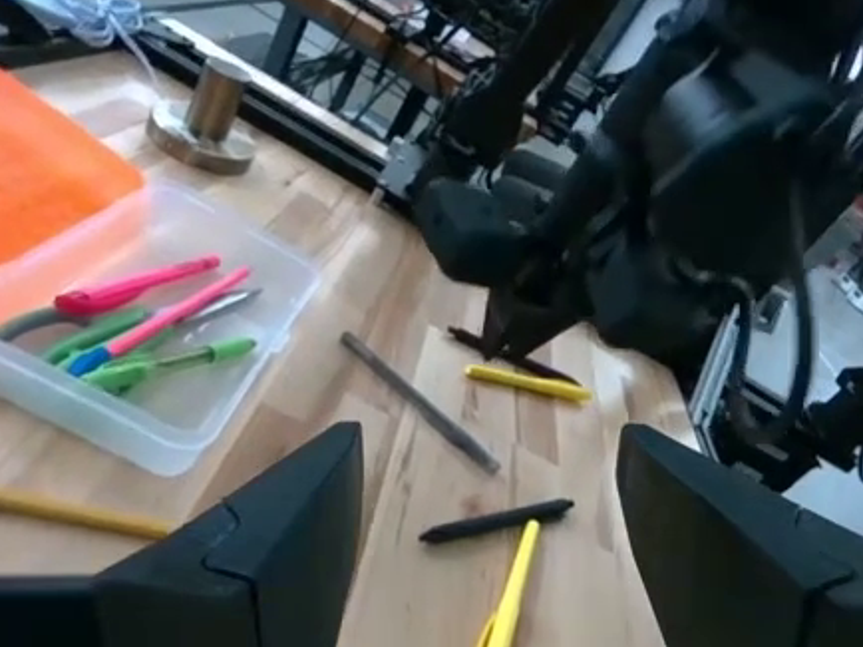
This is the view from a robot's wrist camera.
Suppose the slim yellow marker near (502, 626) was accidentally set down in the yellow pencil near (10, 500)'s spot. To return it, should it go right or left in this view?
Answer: Right.
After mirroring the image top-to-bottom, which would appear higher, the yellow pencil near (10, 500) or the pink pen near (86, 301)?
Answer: The yellow pencil.
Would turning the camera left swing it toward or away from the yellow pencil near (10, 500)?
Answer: Toward.
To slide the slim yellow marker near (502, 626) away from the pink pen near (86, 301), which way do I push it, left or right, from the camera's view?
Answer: Right.
